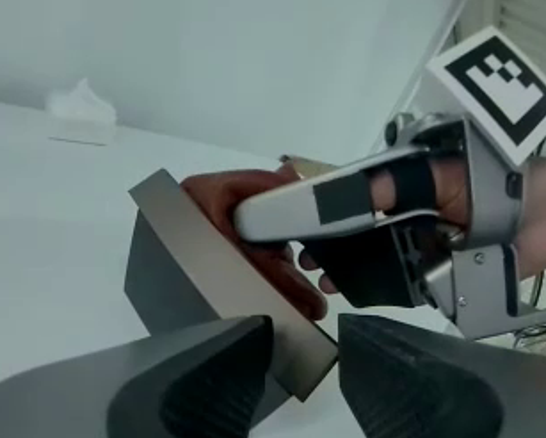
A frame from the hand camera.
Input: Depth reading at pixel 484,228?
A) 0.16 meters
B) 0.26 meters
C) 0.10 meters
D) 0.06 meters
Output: C
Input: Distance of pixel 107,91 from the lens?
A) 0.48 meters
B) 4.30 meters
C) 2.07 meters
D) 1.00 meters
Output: A
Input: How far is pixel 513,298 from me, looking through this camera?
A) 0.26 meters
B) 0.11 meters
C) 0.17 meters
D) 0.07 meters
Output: B
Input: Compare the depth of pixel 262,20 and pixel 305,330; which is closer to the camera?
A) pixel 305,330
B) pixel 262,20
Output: A
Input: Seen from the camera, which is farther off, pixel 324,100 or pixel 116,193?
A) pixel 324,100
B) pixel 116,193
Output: A
